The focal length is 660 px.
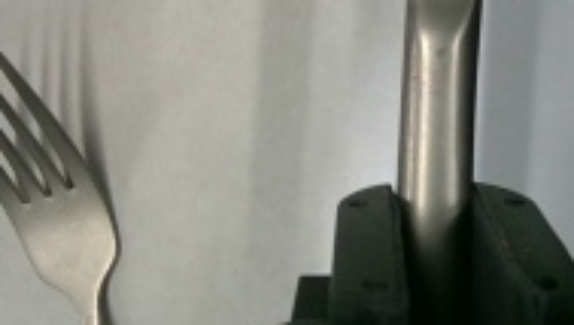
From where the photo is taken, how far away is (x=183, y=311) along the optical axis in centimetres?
16.8

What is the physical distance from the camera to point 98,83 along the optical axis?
173 mm

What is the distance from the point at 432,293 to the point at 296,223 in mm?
83

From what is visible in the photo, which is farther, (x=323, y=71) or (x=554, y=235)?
(x=323, y=71)

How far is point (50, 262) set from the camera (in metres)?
0.174

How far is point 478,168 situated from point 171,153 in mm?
76

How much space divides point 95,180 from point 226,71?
0.141 ft

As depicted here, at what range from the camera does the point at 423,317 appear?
8.3 cm

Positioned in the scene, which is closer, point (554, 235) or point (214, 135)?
point (554, 235)

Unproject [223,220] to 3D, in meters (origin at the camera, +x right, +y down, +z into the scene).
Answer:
(-0.015, 0.015, 0.167)

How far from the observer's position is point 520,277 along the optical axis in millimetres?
68

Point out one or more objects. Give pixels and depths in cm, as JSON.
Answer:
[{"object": "steel table knife", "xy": [438, 56], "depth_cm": 8.6}, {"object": "steel fork", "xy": [44, 201], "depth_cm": 17.5}]

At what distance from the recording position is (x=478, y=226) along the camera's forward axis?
0.274ft

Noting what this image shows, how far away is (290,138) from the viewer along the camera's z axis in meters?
0.165

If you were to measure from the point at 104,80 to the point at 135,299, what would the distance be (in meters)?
0.055

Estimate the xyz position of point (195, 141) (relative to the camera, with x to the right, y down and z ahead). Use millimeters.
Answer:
(-22, -5, 169)

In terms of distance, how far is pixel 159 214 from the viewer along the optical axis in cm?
17.0

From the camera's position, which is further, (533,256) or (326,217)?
(326,217)
